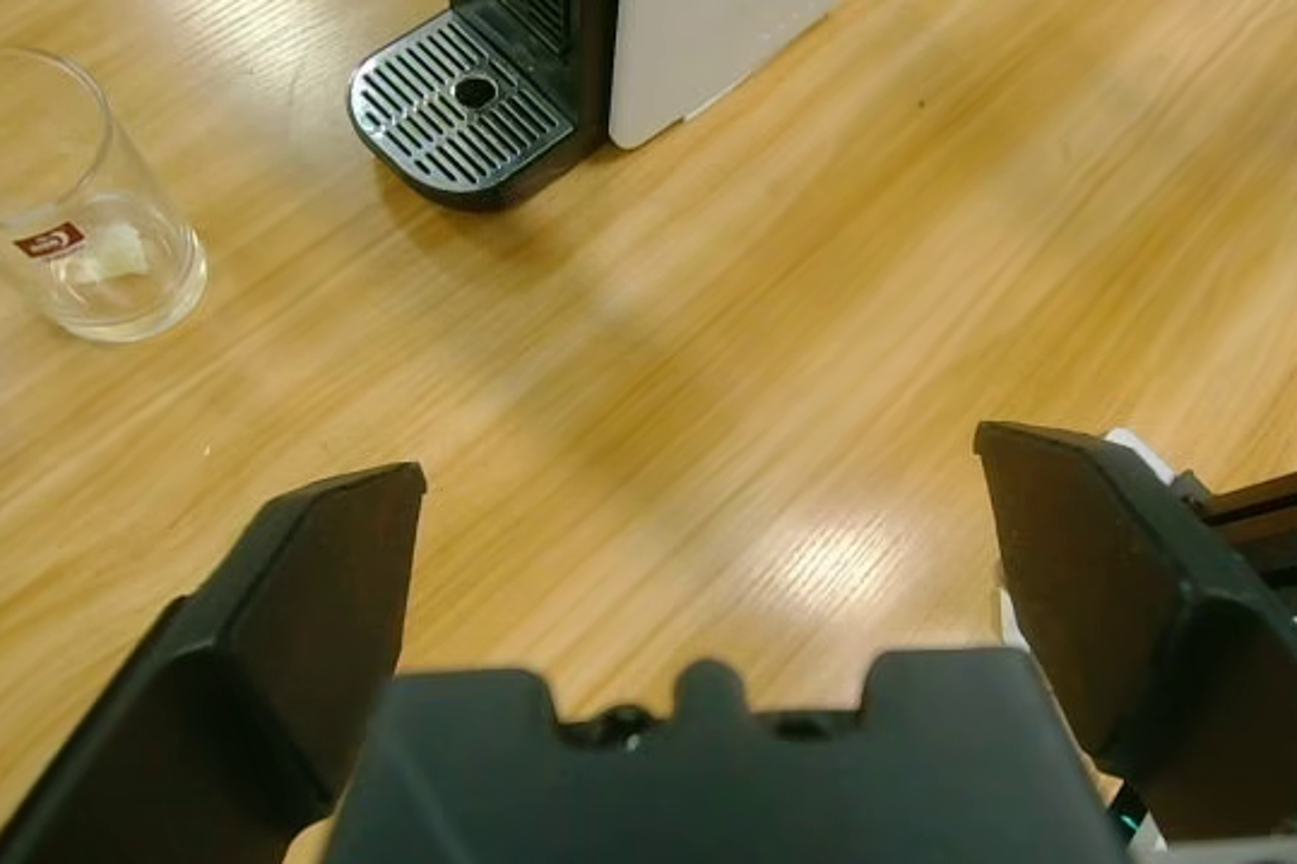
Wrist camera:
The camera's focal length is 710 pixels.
Operator: More than 20 cm wide: is that true of the drip tray?
Robot: no
Operator: Please report the distance between the lens and the drip tray. Tell me briefly.
Robot: Its depth is about 31.7 cm.
